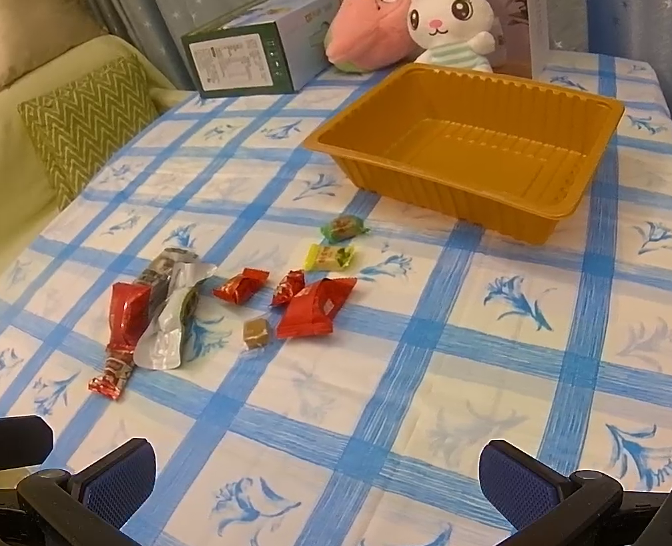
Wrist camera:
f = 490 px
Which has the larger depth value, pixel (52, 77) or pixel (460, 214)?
pixel (52, 77)
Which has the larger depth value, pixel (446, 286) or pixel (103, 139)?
pixel (103, 139)
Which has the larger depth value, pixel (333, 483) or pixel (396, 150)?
pixel (396, 150)
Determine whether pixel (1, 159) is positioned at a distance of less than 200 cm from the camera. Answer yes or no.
yes
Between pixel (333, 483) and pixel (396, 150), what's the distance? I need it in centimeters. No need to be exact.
39 cm
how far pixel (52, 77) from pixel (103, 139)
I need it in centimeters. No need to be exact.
30 cm
